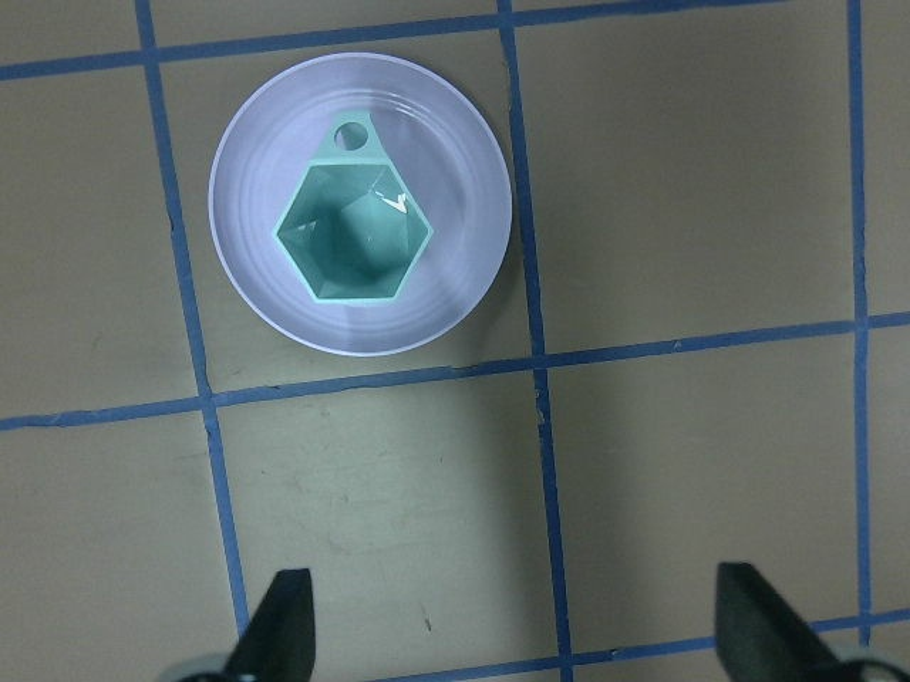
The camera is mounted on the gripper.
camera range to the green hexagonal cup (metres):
0.46
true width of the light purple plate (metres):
0.20
